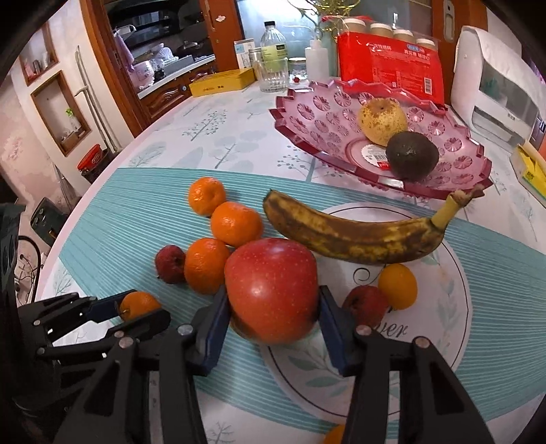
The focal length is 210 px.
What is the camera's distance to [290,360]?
133mm

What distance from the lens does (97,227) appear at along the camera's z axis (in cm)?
24.9

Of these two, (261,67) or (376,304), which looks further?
(261,67)

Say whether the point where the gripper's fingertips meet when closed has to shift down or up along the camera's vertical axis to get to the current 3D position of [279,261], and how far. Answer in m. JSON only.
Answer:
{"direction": "up", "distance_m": 0.023}

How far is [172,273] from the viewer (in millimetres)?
161

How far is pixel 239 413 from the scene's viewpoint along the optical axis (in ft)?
0.37

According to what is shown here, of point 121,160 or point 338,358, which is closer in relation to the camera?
point 338,358

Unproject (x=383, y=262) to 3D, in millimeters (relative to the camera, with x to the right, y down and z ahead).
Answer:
(82, 20, 140)

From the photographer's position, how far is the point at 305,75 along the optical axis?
461 mm

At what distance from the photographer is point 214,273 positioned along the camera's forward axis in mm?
144

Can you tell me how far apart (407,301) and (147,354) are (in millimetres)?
161

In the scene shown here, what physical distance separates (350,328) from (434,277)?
0.13 meters

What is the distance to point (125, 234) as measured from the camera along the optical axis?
22.7 cm

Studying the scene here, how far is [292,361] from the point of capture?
0.13 metres

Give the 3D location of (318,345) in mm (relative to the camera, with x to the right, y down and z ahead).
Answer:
(33, 82, 137)

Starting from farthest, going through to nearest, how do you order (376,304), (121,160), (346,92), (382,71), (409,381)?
(121,160), (382,71), (346,92), (376,304), (409,381)

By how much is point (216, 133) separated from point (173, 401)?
1.230 feet

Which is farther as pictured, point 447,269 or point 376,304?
point 447,269

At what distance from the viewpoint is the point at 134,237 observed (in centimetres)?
22.1

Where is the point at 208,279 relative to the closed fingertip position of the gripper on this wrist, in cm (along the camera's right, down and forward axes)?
(-4.8, -0.4, 1.4)

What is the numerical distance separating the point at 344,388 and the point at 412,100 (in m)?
0.39

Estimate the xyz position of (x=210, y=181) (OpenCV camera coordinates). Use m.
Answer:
(-0.063, -0.054, 0.198)

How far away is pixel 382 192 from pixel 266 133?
199 mm

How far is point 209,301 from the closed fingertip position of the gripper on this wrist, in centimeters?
7.2

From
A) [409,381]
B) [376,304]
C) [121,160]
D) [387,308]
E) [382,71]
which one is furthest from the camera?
[121,160]

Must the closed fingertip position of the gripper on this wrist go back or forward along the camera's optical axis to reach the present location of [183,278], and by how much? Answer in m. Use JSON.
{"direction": "forward", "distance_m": 0.042}

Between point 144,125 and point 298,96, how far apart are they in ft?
3.98
